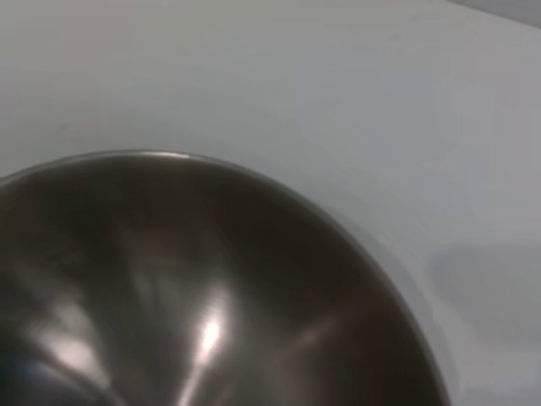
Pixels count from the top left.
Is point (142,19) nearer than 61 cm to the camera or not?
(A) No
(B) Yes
B
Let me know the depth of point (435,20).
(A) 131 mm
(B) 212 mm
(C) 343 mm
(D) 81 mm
C
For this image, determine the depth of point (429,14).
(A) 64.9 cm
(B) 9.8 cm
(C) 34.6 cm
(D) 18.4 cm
C
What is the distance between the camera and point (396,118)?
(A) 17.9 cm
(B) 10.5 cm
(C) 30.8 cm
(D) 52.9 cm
C
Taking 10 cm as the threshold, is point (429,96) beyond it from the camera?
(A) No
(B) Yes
B
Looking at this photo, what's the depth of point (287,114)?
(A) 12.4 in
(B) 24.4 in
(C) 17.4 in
A
